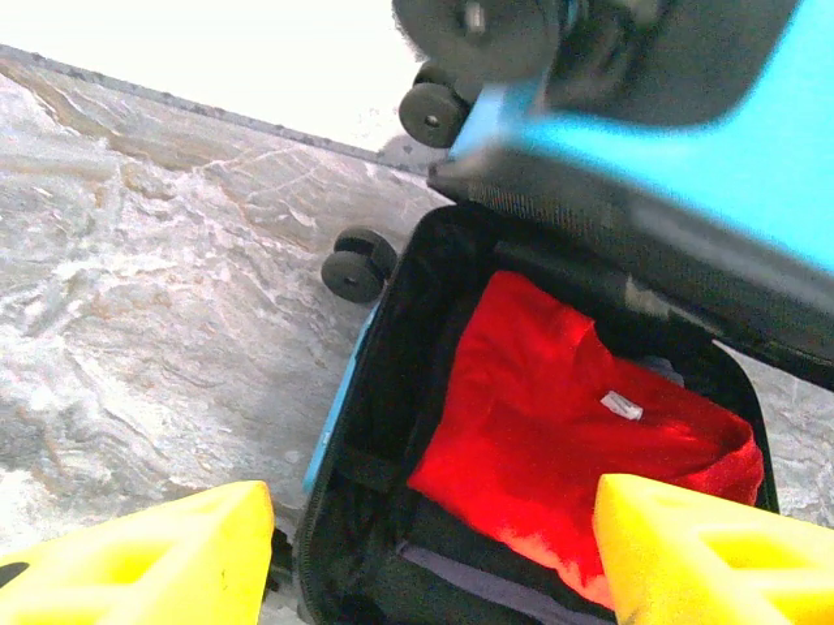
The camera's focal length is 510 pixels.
If this image were shown on a transparent display and viewed from its back, is the black wheel seen at 352,274 to the right or left of the luggage seen at 618,241?
right
In a pixel editor, which arrow, left or right, would you hold to drag a marker placed on the black wheel seen at 352,274 over to the luggage seen at 618,241?
right
If you ran a tape measure from the lens to each object, which of the black wheel seen at 352,274 or the luggage seen at 618,241 would give the larger reading?
the black wheel
